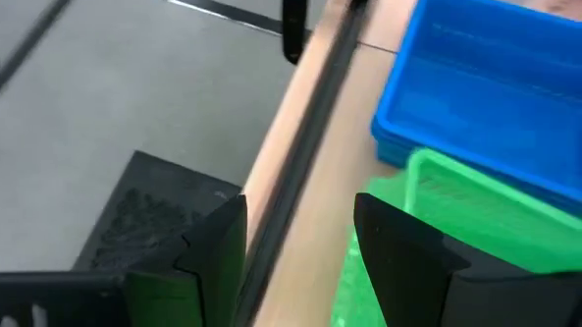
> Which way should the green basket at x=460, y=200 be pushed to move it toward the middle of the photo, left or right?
left
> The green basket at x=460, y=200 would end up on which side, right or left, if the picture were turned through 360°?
right
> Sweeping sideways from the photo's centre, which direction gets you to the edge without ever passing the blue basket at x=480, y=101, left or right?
left
